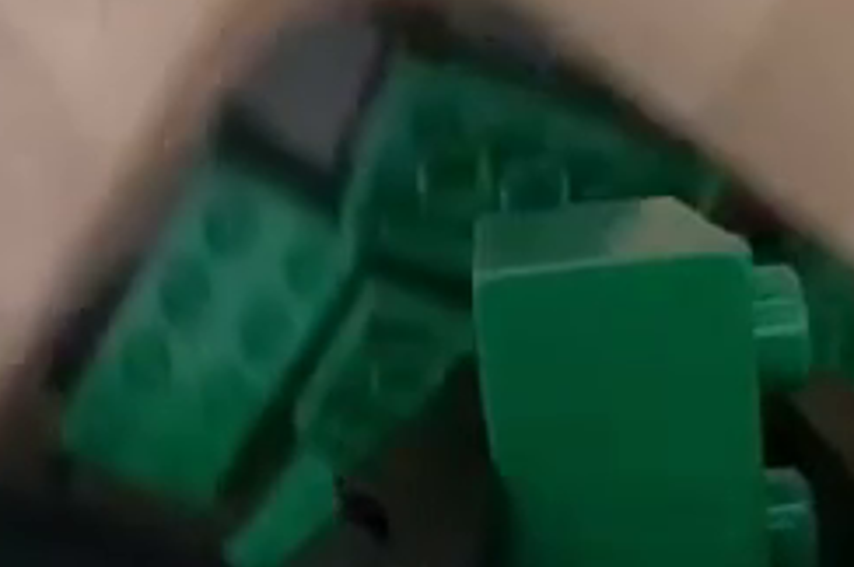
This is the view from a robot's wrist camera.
Question: After swapping the positions of the green slope brick seen at (481, 145) and the green block seen at (239, 281) in an editor, which side of the green slope brick seen at (481, 145) is the green block seen at (239, 281) on, right or left?
Answer: Right.

Question: If the arm carries something sideways from the green block seen at (239, 281) to the green slope brick seen at (481, 145), which direction does it move across the picture, left or right?
Answer: Right.

Question: If the photo is cropped starting at the lower edge, would the green slope brick seen at (481, 145) be removed before the green block seen at (239, 281)?
Answer: No.

